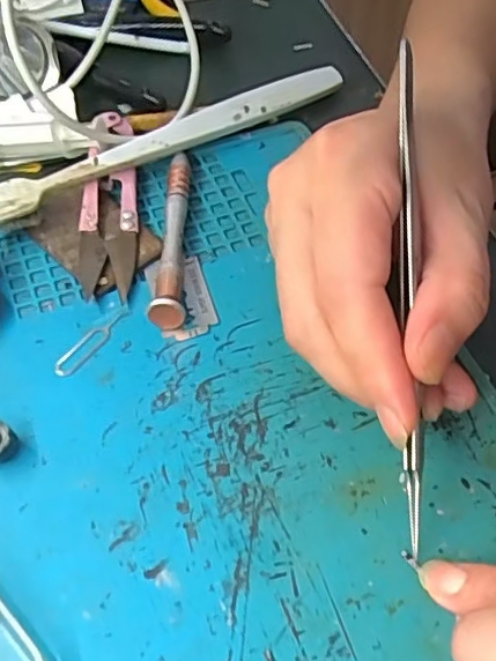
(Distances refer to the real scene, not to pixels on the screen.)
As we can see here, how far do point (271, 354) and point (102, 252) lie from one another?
82 millimetres

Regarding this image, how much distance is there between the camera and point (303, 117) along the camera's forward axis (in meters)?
0.33

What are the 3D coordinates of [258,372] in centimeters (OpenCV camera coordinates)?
(0.4, 1.6, 23.8)

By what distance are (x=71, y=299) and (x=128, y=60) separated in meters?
0.16

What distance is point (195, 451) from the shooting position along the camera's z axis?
0.22 meters

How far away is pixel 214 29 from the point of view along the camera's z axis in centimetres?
35.4

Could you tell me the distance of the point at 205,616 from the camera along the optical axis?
0.614 ft

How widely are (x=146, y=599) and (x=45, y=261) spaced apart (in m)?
0.15

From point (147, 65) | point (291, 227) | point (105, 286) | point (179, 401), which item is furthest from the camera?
point (147, 65)

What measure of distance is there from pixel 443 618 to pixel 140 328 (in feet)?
0.49

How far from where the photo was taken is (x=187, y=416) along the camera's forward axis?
22.9 centimetres

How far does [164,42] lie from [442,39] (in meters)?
0.15

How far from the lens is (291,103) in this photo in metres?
0.32

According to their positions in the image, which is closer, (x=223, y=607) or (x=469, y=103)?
(x=223, y=607)

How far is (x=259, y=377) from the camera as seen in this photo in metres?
0.24

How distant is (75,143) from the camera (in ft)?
0.98

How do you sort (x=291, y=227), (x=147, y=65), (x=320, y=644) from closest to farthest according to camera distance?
(x=320, y=644)
(x=291, y=227)
(x=147, y=65)

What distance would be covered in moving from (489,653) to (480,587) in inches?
1.34

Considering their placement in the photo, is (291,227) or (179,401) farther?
(179,401)

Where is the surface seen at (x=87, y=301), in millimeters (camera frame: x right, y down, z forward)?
(-62, -11, 262)

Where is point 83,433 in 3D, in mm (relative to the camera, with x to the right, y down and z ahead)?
(-56, 36, 227)

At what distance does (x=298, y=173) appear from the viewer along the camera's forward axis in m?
0.21

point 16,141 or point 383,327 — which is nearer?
point 383,327
